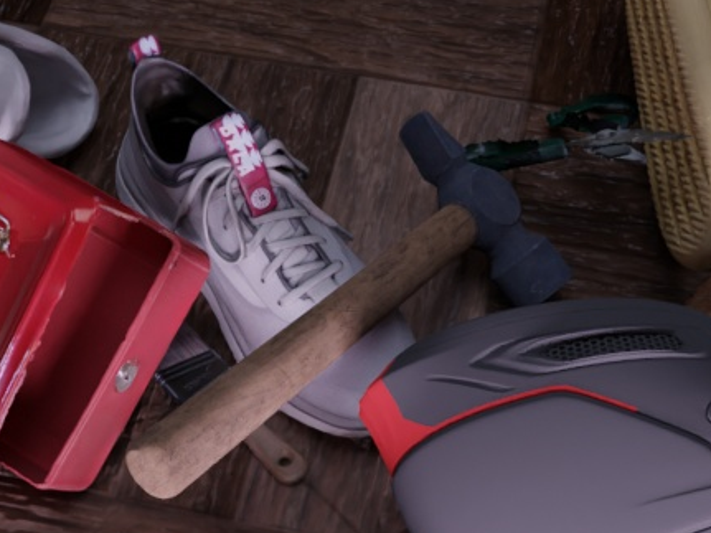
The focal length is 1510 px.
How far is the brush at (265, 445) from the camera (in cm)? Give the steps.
Edges: (168, 348), (303, 479)
Real size across the view ≈ 10.6 cm
Size in the image = √((303 - 168)² + (479 - 348)²) = 188 px
Distance from the camera = focal length × real size / size in the image = 1510 × 10.6 / 188 = 85.1 cm
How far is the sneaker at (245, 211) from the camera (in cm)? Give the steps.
Edges: (130, 45), (370, 384)
Real size across the view ≈ 23.4 cm
Size in the image = √((370 - 130)² + (384 - 45)²) = 415 px
Distance from the camera = focal length × real size / size in the image = 1510 × 23.4 / 415 = 85.1 cm
